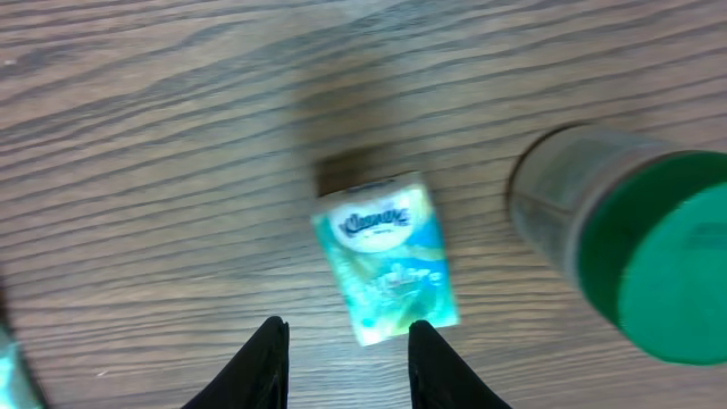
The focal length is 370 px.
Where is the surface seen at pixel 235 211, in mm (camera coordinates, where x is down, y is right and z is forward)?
(4, -62, 183)

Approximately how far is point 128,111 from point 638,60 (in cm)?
23.1

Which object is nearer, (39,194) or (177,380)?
(39,194)

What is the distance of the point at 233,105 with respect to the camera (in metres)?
0.17

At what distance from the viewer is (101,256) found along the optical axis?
0.617 ft

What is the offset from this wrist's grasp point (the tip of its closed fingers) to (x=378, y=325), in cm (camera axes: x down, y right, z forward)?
(2.4, 0.9, 8.3)

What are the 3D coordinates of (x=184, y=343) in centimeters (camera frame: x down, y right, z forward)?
(8.1, -10.1, 21.0)

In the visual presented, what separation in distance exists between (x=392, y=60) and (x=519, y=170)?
81 millimetres

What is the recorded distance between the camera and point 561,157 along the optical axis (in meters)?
0.15

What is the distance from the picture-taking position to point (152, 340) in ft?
0.68

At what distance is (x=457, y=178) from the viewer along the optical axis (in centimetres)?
18.1

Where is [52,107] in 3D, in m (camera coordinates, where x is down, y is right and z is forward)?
(-0.042, -0.137, 0.162)

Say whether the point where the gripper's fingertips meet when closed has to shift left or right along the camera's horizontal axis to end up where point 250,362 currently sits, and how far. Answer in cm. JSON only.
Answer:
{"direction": "left", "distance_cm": 2.0}

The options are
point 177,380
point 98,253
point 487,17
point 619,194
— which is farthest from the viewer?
point 177,380

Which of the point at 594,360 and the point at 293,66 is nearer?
the point at 293,66

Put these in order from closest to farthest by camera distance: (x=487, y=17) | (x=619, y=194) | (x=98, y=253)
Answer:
(x=619, y=194) < (x=487, y=17) < (x=98, y=253)

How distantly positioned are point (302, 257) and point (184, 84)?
9.9 cm

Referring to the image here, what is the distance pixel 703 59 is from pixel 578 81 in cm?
5.7

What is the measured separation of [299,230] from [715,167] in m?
0.16

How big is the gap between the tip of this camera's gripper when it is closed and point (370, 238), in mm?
69

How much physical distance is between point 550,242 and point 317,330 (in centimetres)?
13.1

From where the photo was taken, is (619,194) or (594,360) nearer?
(619,194)

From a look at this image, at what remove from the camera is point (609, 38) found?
0.16m

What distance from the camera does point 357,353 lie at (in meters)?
0.22

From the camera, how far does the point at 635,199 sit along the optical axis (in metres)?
0.11

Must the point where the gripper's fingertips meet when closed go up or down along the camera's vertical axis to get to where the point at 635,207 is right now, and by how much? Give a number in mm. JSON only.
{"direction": "up", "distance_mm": 33}

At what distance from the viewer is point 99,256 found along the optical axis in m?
0.19
